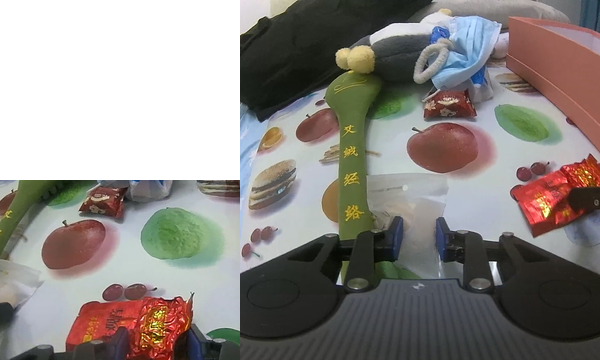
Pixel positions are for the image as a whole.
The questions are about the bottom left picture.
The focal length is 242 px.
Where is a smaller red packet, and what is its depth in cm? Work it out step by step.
Pixel: (103, 202)
Endpoints: (100, 214), (104, 186)
Span in the image = √((104 - 100)² + (214 - 186)²) = 28 px
Actual span ≈ 3.6 cm
Distance from the camera = focal length · actual span / span in the image = 242 · 3.6 / 28 = 31.1 cm
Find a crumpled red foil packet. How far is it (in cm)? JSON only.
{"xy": [132, 323], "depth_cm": 14.2}
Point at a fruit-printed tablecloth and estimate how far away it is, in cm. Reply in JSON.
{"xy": [184, 180], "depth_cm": 34.0}
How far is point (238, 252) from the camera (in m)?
0.236
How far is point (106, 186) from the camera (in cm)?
30.3
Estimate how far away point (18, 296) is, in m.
0.223
